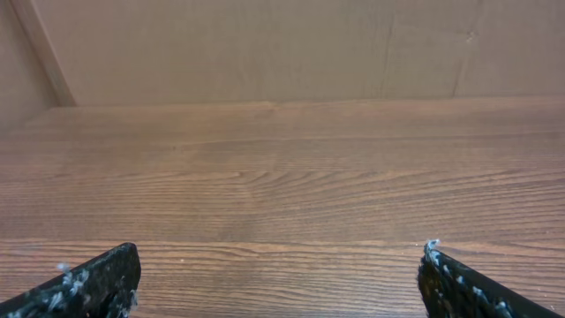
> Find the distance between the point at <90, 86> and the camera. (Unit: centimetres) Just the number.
62.5
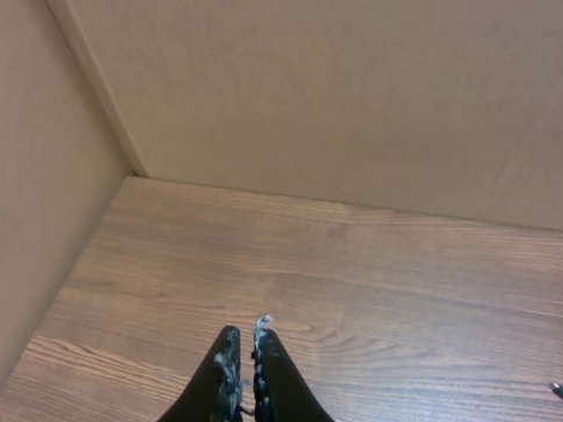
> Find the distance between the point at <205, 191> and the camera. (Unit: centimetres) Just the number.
81.3
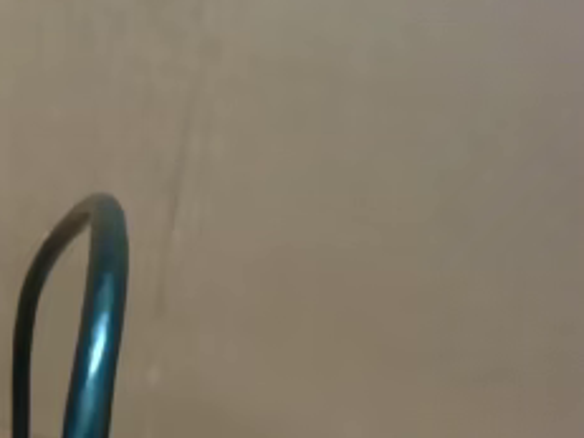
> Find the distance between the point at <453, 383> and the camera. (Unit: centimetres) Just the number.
63.3
